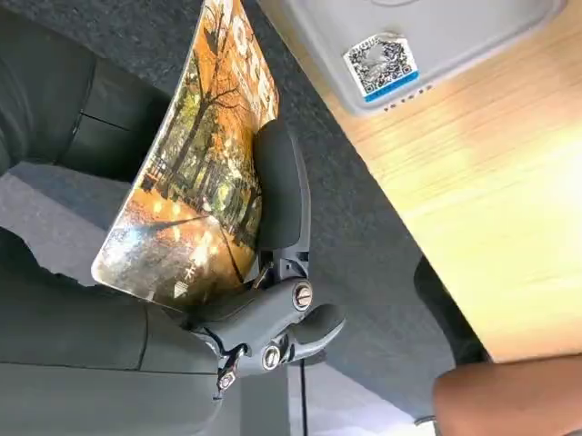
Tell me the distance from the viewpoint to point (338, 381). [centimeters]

266 cm.

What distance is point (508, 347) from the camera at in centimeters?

44 cm.

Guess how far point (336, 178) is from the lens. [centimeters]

127 cm.

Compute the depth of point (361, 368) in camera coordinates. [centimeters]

249 cm.

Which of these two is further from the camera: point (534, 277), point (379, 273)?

Point (379, 273).

